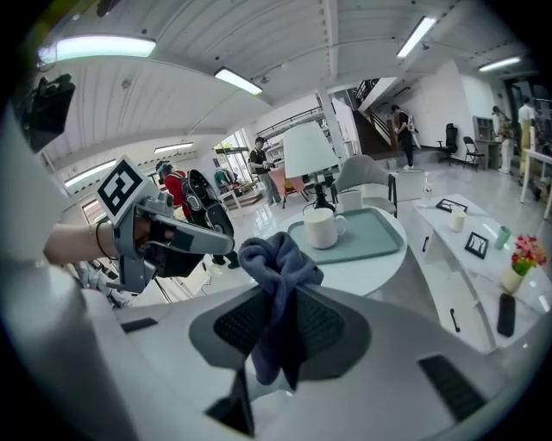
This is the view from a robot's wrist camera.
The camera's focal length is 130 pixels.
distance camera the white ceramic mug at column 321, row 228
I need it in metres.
0.328 m
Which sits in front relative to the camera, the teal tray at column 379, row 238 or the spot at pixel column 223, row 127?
The teal tray at column 379, row 238
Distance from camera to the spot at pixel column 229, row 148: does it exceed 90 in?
Yep
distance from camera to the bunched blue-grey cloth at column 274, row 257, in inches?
4.2 in
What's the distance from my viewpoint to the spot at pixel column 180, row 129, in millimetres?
2641 mm
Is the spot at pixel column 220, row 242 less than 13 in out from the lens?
Yep
